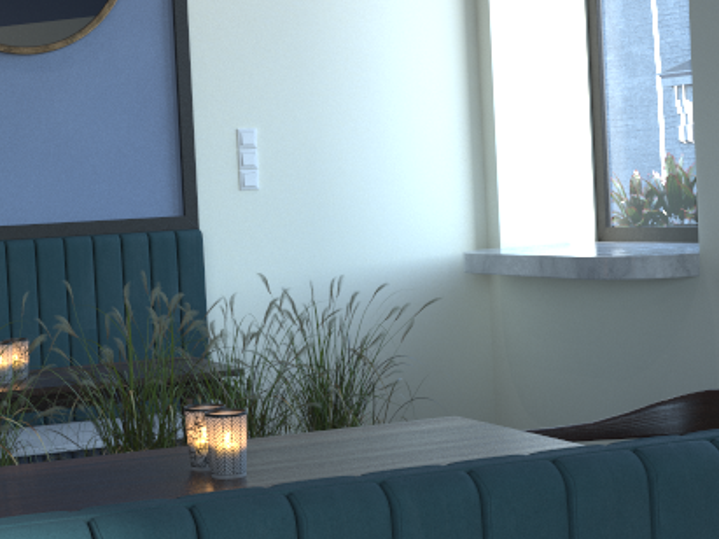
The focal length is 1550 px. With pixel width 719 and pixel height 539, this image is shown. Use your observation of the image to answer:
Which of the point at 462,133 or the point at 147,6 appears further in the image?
the point at 462,133

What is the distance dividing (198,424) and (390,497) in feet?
4.11

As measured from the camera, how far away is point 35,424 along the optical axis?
5728 mm

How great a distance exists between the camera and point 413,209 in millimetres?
6483

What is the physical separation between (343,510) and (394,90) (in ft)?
16.0

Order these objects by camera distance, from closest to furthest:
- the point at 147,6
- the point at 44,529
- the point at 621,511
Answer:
the point at 44,529, the point at 621,511, the point at 147,6

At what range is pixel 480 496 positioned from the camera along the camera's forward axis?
1734 millimetres

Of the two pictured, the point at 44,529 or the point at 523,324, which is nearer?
the point at 44,529

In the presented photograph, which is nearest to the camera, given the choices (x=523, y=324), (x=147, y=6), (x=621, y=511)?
(x=621, y=511)

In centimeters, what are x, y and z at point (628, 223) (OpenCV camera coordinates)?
(112, -19, 657)

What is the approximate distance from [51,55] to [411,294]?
5.89 feet

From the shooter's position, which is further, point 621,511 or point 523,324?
point 523,324

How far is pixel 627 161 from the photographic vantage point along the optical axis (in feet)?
21.5

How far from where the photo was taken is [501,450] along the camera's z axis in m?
3.02

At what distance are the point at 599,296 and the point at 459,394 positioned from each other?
93cm

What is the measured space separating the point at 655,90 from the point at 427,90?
0.92m

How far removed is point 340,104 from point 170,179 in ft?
2.61

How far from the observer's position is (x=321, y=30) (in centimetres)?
628

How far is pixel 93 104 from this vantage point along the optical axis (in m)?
5.87

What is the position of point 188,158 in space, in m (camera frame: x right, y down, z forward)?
(-0.67, -0.43, 6.02)

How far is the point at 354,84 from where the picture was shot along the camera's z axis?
6.35 meters

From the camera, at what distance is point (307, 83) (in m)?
6.26

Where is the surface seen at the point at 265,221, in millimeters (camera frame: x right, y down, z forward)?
(-379, -193, 6192)
